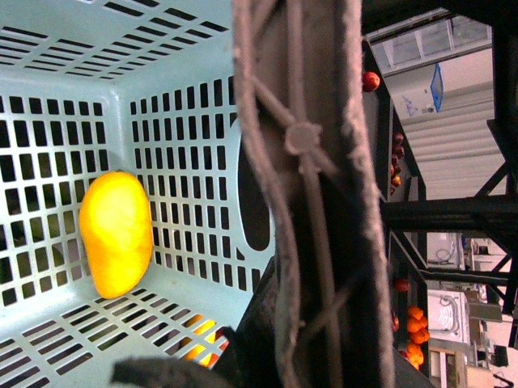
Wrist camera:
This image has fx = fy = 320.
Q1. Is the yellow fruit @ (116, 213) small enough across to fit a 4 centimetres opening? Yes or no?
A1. no

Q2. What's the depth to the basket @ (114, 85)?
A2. approx. 30.5 centimetres

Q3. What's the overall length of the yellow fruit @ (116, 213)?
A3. approx. 11.1 centimetres

